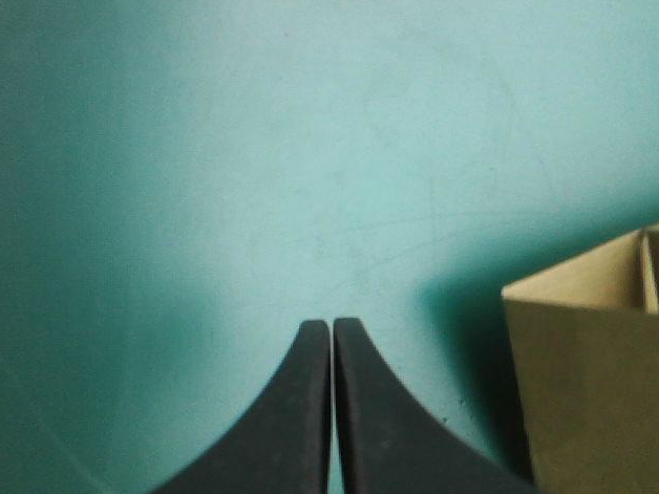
depth of the spot at column 654, row 229 -> 0.34 m
Can you measure the spot at column 103, row 133 to the spot at column 257, row 40? -> 0.09 m
Need depth of the spot at column 103, row 133 from the camera. -> 0.24 m
Find the depth of the spot at column 405, row 370. -> 0.29 m
How far is the spot at column 521, row 187 to the spot at column 526, row 462? -> 0.16 m
Report the depth value at the spot at column 257, row 40. -> 0.27 m
